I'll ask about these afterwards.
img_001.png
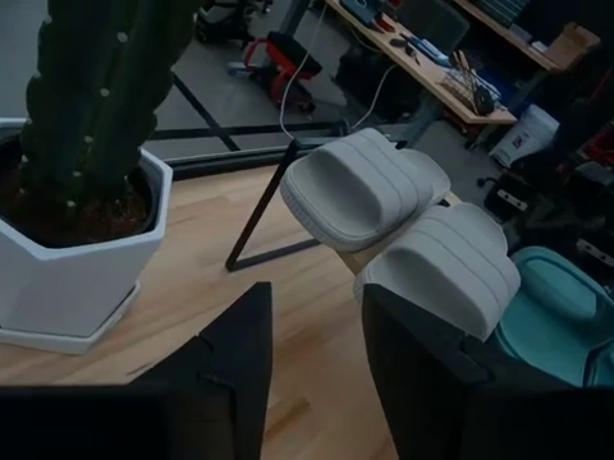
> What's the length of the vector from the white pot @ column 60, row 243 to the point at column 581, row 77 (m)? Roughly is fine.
4.7 m
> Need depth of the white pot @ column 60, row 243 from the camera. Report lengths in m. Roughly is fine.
0.3 m
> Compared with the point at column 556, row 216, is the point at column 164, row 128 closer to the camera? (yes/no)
no
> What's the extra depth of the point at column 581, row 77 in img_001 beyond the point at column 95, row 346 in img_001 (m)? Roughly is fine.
3.6 m
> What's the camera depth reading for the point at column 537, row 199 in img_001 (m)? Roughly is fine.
0.6 m
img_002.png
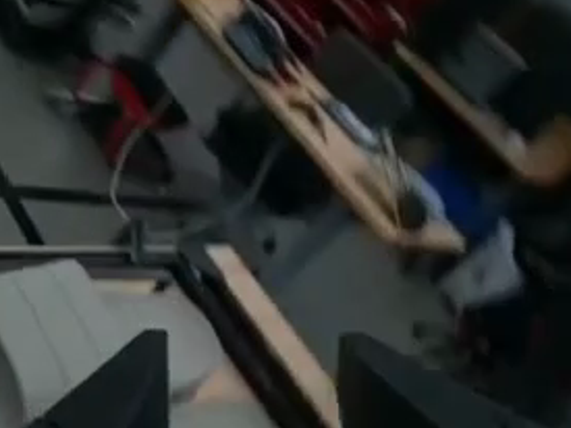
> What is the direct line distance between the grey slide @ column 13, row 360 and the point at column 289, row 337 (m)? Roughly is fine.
0.7 m
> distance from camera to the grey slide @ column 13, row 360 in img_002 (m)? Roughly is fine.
0.3 m
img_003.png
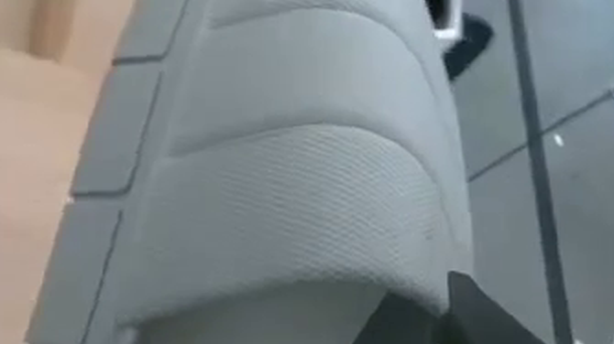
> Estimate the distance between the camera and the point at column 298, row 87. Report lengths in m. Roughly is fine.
0.1 m
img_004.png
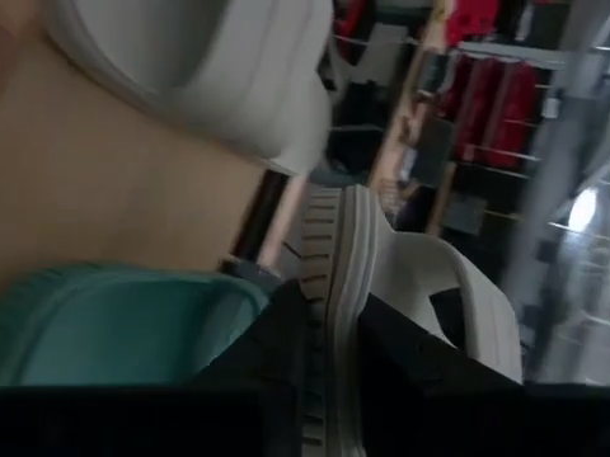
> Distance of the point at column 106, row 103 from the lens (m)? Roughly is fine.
0.2 m
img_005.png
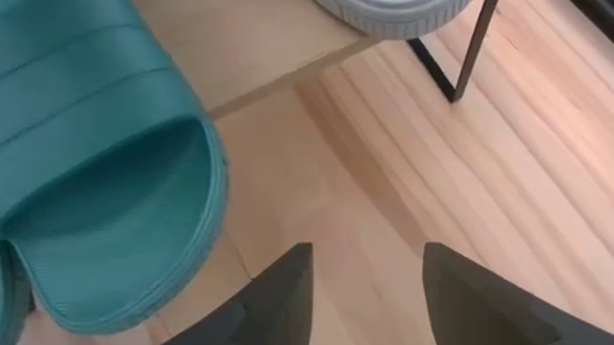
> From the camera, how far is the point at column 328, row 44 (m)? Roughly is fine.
0.2 m
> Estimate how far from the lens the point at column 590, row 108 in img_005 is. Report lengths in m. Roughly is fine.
0.3 m
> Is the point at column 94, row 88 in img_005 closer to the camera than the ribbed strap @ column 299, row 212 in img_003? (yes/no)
no
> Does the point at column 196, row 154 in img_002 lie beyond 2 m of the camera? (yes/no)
yes
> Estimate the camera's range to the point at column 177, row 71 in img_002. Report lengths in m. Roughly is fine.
3.4 m
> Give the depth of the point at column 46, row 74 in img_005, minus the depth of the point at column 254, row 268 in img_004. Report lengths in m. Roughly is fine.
-0.5 m
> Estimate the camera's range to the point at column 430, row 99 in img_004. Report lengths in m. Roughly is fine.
2.5 m
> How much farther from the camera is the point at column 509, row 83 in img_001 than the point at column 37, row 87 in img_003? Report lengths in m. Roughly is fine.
3.9 m
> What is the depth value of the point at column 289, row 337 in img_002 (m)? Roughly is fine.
1.0 m
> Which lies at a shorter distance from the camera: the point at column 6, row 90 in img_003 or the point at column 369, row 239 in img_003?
the point at column 369, row 239 in img_003
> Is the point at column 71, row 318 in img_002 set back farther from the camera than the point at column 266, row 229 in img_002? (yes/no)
no
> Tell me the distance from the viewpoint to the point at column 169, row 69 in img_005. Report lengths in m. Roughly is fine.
0.2 m
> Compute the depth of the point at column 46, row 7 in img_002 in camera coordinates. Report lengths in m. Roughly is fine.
3.2 m
